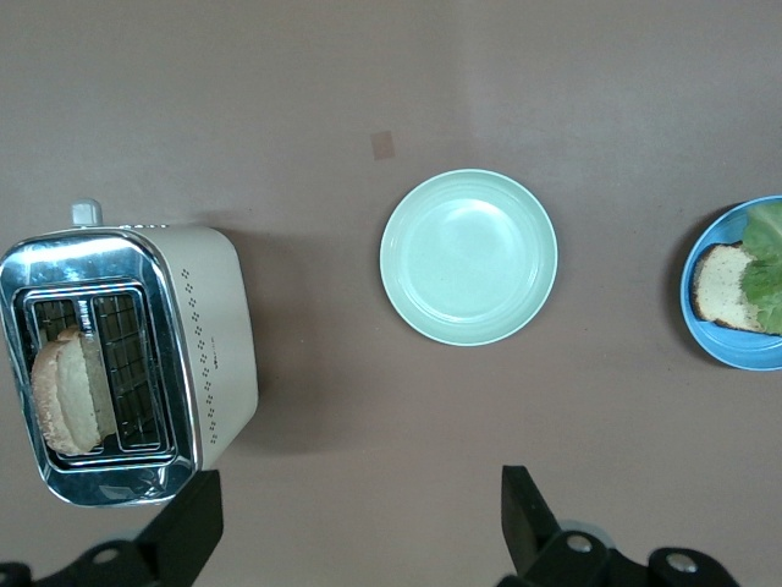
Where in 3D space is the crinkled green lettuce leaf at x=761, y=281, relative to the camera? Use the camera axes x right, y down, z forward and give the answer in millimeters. (404, -19, 516)
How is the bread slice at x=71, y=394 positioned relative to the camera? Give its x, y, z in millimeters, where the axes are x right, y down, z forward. (-260, 77, 378)
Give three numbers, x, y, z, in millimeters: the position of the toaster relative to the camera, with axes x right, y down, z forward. (-199, -5, 388)
